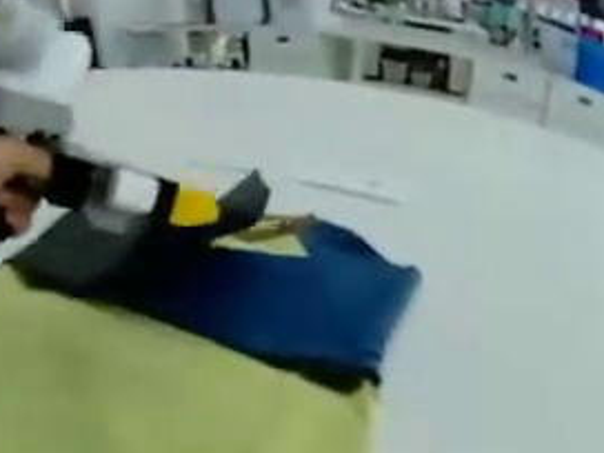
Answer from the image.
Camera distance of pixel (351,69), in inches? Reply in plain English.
From the viewpoint of this photo, pixel (351,69) is 120.0 inches away.
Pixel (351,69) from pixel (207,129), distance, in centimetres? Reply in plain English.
The actual distance between pixel (351,69) and pixel (207,129) is close to 254.1 centimetres.
